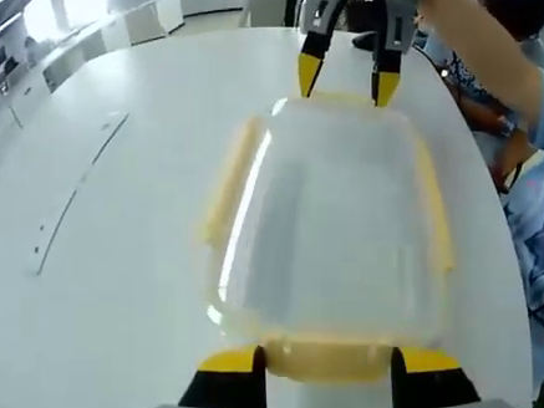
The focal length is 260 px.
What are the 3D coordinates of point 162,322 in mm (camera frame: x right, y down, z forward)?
(-97, 95, 192)

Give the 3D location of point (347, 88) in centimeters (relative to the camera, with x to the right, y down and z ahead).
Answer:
(11.2, -18.5, 37.6)

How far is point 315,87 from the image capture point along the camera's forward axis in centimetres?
38.0

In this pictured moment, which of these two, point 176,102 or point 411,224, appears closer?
point 411,224

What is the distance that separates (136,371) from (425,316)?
0.815 feet

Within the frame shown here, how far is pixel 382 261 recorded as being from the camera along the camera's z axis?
0.21 meters

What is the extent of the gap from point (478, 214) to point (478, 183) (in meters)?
0.05

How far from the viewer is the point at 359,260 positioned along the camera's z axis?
20.9 centimetres

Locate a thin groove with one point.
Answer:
[74,195]

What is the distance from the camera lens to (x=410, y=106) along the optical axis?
1.138 ft

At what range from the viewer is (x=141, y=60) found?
1.902ft

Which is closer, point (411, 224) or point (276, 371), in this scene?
point (276, 371)

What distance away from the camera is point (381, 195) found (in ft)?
0.80

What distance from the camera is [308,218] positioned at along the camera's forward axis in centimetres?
23.6

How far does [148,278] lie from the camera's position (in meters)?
0.22

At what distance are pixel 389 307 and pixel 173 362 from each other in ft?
0.59

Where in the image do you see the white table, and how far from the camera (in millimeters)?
(106, 302), 204 millimeters

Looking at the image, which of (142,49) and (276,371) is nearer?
(276,371)

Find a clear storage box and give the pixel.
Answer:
(336, 215)

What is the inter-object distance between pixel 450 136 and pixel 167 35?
4.12 metres
